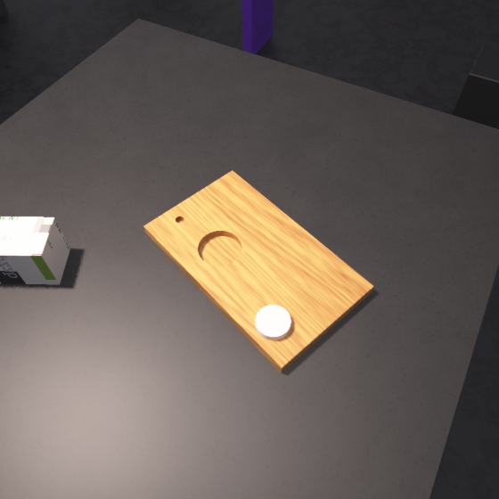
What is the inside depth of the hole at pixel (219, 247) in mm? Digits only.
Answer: 9
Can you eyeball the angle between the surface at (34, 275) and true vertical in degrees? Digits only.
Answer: 0
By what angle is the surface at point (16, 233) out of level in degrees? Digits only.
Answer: 0
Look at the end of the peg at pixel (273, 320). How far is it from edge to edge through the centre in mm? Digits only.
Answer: 31
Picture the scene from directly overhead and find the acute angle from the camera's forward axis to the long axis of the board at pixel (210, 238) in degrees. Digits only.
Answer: 41
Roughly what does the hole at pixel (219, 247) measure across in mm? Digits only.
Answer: 44
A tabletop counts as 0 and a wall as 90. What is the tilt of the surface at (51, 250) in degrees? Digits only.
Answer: 90
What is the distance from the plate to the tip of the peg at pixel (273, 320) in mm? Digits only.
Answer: 7
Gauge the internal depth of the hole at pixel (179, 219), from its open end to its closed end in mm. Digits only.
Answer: 7
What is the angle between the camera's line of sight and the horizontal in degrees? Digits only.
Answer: 54
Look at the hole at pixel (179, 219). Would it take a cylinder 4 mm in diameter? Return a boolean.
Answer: True
